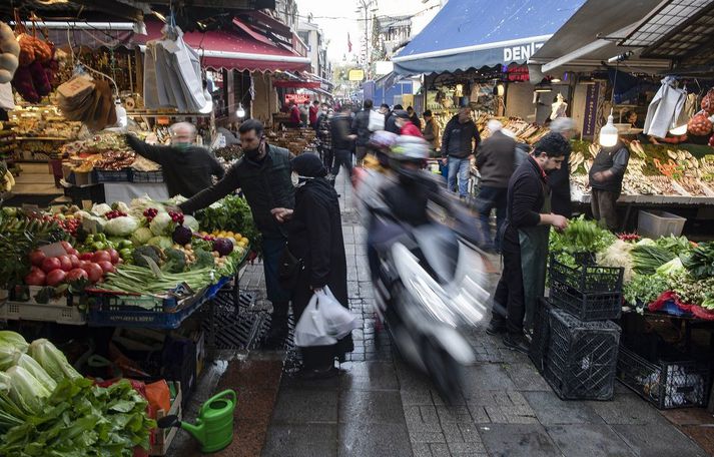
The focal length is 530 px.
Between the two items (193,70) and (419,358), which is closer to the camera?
(419,358)

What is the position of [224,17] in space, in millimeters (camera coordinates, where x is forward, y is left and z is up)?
(6453, 1614, 2574)

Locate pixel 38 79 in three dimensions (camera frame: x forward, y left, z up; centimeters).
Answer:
(457, 275, 129)

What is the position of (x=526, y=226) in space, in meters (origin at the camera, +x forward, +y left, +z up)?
(5.29, -1.69, 0.02)

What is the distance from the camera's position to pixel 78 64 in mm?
5797

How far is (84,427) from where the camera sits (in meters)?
2.67

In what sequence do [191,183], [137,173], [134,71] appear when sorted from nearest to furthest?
[191,183], [137,173], [134,71]

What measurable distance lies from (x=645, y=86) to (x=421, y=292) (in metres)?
7.19

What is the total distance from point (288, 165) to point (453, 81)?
13.9 m

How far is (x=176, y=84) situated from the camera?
519 centimetres

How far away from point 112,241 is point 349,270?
164 inches

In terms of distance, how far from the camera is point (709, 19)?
5500 mm

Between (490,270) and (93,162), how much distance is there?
6.86 meters

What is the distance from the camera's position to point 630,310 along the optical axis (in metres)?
4.72

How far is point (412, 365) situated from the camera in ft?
13.9

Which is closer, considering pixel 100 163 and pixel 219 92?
pixel 100 163

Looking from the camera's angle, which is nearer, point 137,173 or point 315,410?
point 315,410

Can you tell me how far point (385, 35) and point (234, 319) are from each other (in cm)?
5949

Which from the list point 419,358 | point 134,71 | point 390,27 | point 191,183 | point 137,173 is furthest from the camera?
point 390,27

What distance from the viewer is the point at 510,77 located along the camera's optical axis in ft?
46.7

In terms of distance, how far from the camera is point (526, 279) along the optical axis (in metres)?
5.42

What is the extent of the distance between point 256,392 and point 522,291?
288 centimetres

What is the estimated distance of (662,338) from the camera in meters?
5.10
